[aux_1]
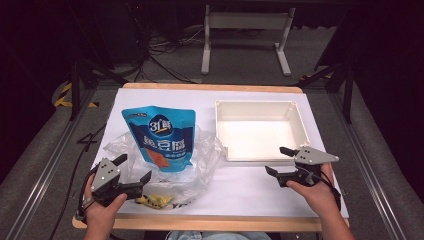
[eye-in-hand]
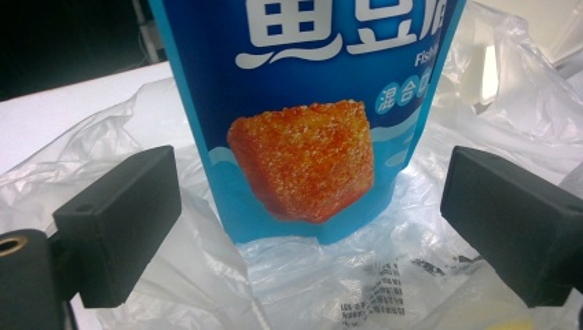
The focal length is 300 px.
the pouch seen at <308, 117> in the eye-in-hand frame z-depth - 141 millimeters.
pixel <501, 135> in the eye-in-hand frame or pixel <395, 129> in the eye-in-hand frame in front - Pixel <395, 129> in the eye-in-hand frame.
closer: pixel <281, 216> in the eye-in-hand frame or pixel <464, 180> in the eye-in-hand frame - Pixel <464, 180> in the eye-in-hand frame.
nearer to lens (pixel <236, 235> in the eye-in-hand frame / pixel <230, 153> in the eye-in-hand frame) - Pixel <230, 153> in the eye-in-hand frame.
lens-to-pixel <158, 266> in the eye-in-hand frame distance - 180 millimeters.
